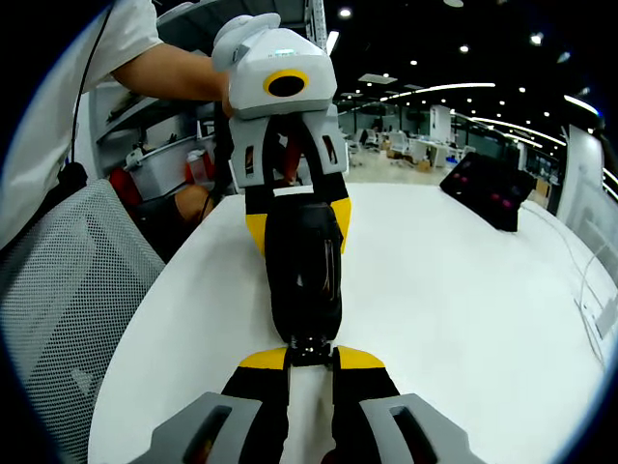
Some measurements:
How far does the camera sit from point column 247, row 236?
10.7 in
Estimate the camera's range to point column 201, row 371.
4.4 in
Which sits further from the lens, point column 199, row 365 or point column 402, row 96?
point column 402, row 96
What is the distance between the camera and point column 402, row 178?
114.4 in
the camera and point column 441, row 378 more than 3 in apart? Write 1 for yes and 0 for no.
1
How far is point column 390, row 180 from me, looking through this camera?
111.2 in
